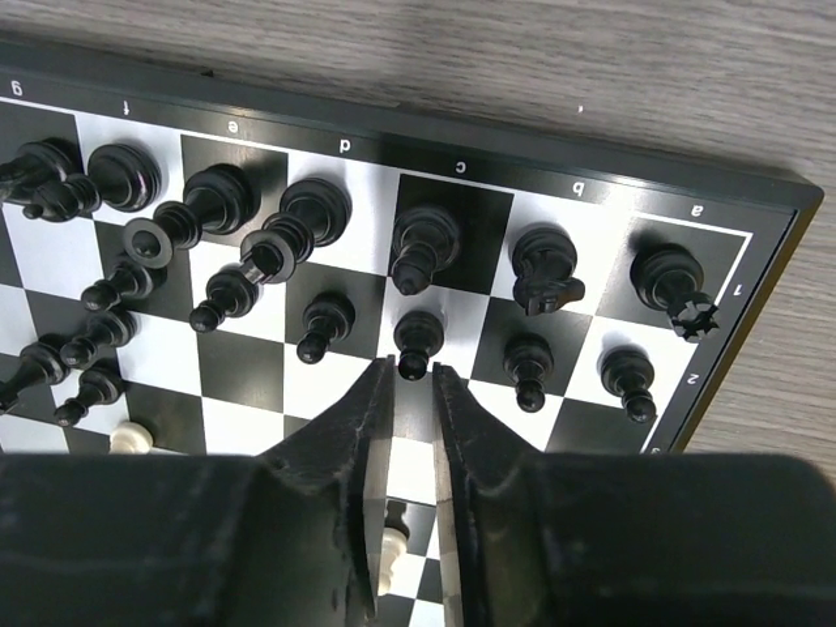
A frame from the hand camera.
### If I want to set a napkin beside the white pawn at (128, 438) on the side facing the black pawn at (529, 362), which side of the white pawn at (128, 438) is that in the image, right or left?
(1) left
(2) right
(2)

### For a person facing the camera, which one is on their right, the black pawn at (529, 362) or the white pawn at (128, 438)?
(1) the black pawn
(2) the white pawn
(2)

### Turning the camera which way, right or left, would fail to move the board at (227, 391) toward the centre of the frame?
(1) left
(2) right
(2)

